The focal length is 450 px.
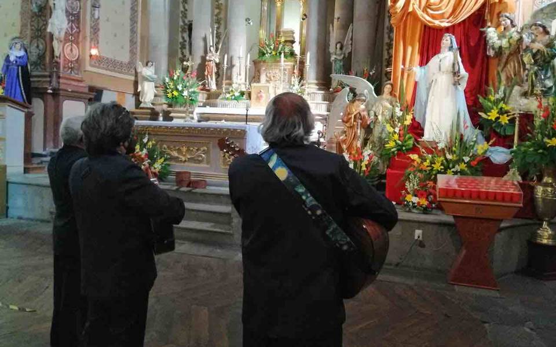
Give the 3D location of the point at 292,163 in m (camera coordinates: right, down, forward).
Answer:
(0.05, -0.04, 1.67)

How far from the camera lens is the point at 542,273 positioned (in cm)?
474

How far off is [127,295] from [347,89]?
620cm

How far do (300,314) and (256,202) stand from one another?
0.44 meters

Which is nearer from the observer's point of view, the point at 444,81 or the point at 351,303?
the point at 351,303

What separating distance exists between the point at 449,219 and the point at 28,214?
19.5 feet

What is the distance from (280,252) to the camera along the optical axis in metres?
1.68

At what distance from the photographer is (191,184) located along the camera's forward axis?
669cm

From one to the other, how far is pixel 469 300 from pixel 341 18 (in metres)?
8.65

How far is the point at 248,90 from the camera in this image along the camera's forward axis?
38.7 feet

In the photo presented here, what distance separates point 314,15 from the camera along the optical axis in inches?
437

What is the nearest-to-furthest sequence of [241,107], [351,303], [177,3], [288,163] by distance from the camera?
[288,163], [351,303], [241,107], [177,3]

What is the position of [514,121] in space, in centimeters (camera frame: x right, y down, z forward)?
(308, -68, 593)

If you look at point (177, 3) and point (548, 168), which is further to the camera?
point (177, 3)

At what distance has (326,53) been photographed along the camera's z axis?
464 inches

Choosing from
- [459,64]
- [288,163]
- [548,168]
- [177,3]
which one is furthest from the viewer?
[177,3]

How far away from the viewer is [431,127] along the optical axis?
255 inches

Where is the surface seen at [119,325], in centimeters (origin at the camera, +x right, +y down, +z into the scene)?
(-70, 67, 201)

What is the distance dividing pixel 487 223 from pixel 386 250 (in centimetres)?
279

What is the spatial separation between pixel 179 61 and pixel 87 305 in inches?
458

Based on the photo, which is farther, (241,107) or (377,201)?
(241,107)

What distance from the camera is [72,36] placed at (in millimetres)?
9898
